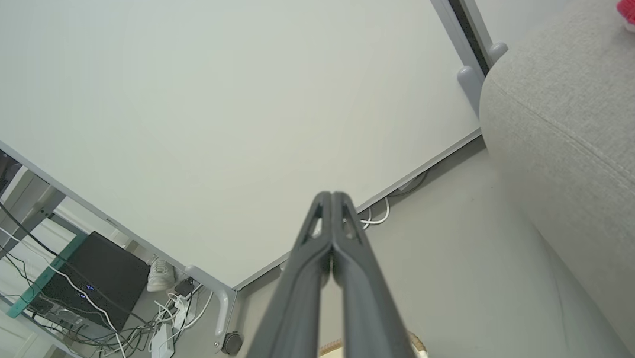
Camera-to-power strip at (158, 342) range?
121.7 centimeters.
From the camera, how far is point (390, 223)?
81.9 centimeters.
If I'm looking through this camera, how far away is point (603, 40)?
24.7 centimeters.
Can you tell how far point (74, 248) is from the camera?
182.1 centimeters.
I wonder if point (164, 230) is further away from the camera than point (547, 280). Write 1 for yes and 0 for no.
1
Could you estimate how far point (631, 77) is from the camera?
20.5 centimeters.
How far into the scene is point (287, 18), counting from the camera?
58.6 centimeters.
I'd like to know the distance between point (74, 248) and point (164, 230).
145.7 centimeters.
